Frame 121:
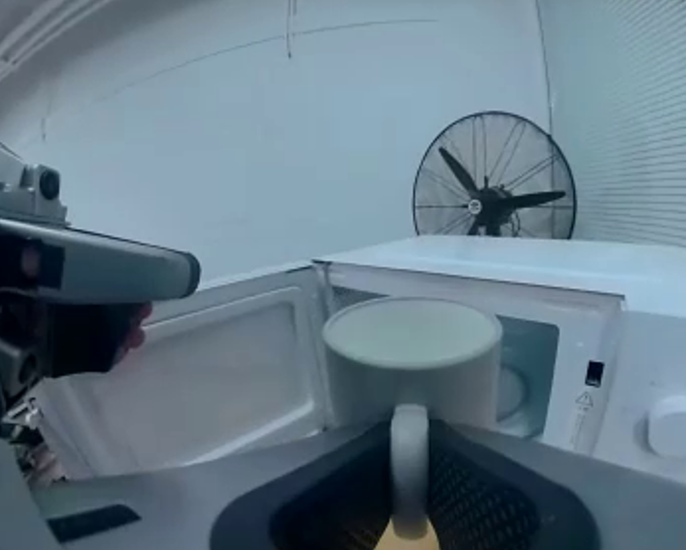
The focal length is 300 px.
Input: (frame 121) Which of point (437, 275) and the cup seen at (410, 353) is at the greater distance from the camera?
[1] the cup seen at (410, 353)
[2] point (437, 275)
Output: [2]
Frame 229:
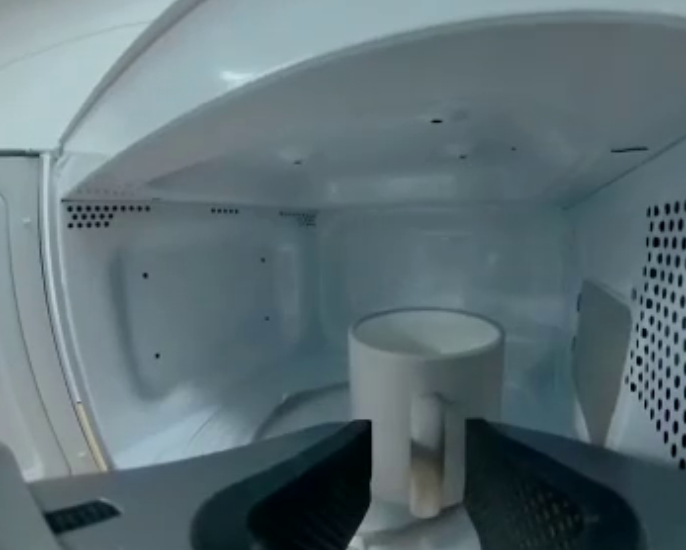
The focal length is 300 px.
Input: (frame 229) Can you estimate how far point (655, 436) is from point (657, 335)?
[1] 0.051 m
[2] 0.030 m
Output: [2]
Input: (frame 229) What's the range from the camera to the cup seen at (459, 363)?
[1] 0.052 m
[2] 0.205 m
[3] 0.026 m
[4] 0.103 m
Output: [4]
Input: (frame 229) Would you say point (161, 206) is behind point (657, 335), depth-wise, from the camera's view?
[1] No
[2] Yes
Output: [2]
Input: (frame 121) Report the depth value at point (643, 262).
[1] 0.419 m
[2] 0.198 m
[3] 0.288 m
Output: [2]
